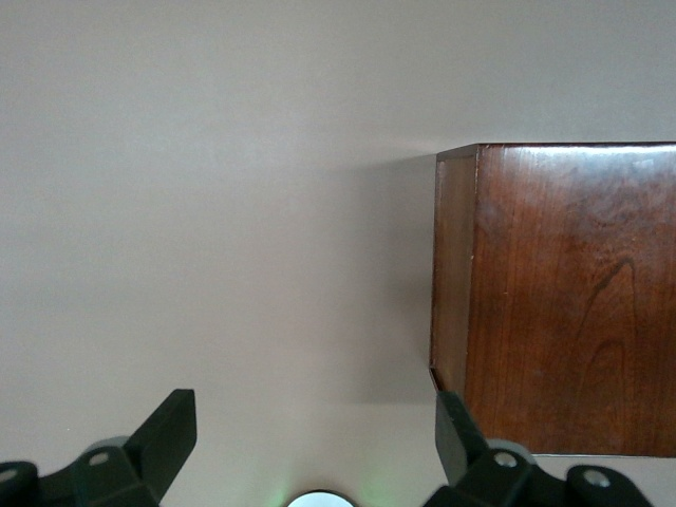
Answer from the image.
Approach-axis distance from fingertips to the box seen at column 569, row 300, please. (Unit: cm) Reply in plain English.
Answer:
The box seen at column 569, row 300 is 26.0 cm ahead.
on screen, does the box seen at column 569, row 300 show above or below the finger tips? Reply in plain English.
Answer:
In the shot, the box seen at column 569, row 300 is above the finger tips.
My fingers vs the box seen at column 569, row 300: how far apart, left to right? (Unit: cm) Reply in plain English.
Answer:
Maybe 24.7 cm right.
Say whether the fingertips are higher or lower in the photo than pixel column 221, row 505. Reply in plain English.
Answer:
The fingertips are higher in the photo.
